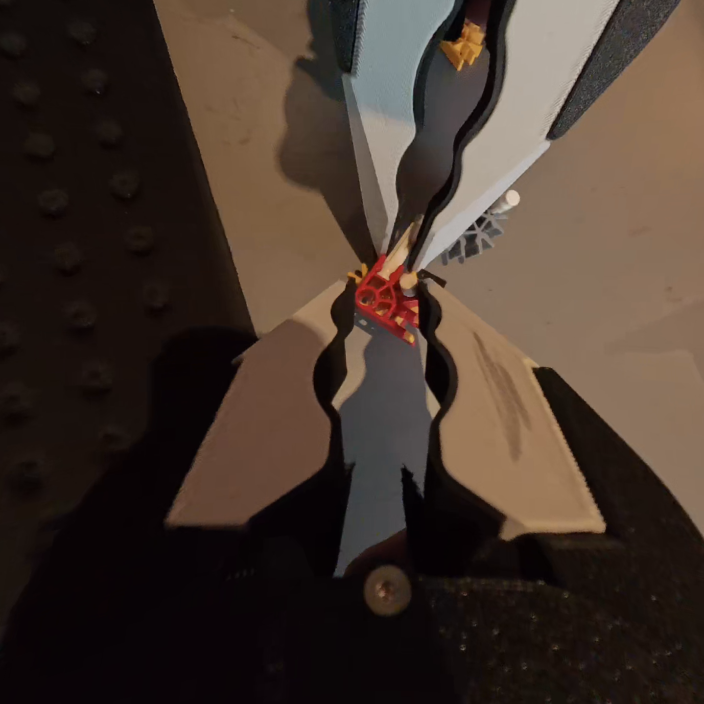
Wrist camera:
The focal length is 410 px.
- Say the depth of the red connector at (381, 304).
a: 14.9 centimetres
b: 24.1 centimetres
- a
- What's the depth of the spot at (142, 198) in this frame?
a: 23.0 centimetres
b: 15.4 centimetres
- b
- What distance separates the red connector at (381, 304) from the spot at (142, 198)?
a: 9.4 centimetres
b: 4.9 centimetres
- a
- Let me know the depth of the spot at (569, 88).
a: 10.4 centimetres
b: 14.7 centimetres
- a
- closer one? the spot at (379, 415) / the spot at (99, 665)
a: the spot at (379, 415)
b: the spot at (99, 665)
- b
